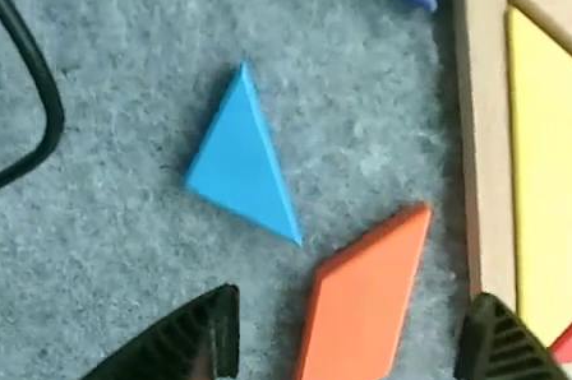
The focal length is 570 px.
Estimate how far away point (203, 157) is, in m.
0.14
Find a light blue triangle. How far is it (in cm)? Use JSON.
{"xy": [241, 161], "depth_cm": 14.1}
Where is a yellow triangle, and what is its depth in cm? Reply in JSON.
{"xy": [567, 181], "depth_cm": 14.6}
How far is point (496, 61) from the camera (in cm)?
13.8
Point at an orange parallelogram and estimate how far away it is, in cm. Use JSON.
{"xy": [356, 315], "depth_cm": 15.5}
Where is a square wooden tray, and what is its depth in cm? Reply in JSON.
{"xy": [480, 117], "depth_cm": 14.1}
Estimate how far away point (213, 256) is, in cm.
15.8
